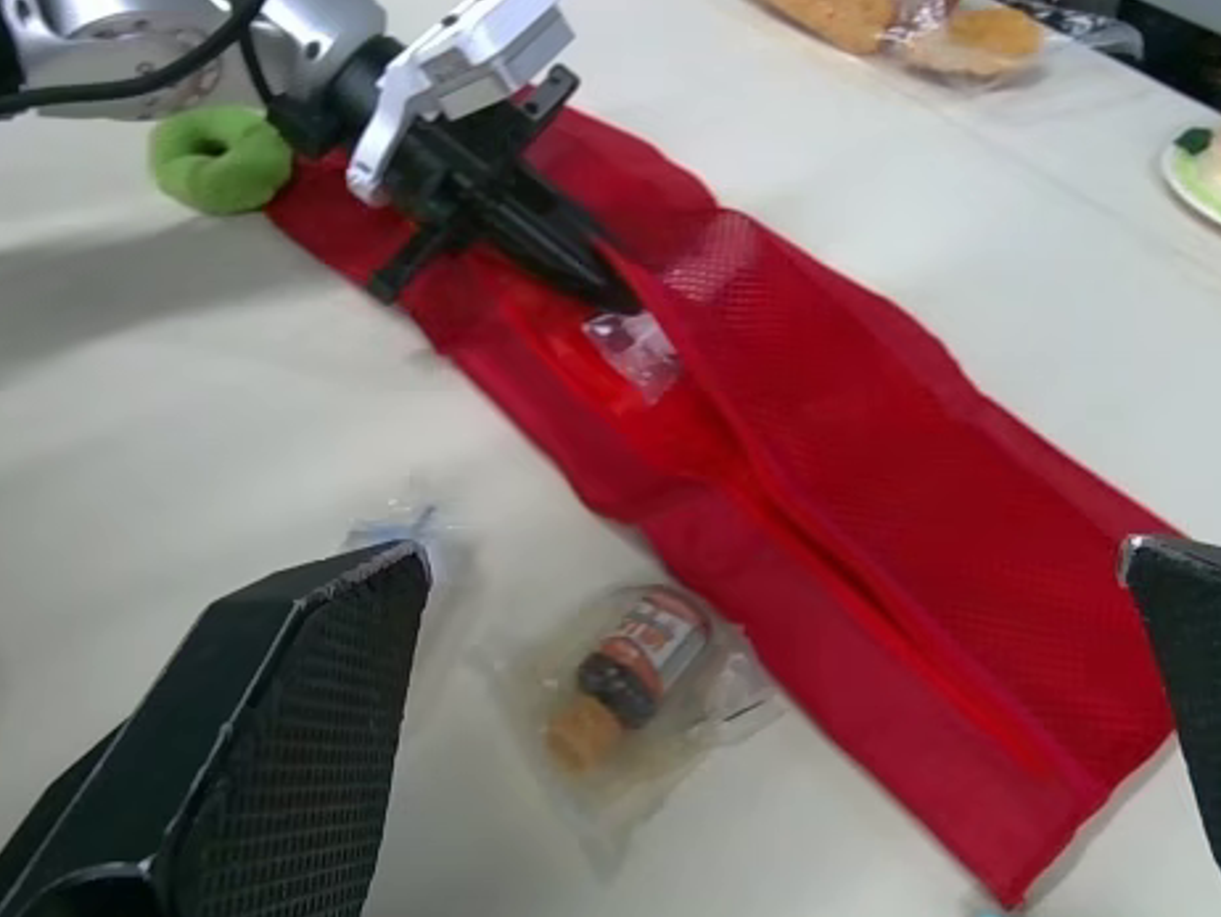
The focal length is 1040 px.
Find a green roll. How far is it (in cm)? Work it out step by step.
Location: (220, 159)
Edges: (149, 161), (292, 161)
Apparent size = 292 - 149 = 143 px
Physical size ≈ 6.0 cm
Distance from the camera = focal length * physical size / apparent size = 1040 * 6.0 / 143 = 43.6 cm
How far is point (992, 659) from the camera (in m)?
0.340
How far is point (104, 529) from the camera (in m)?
0.346
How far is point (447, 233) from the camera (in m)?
0.404
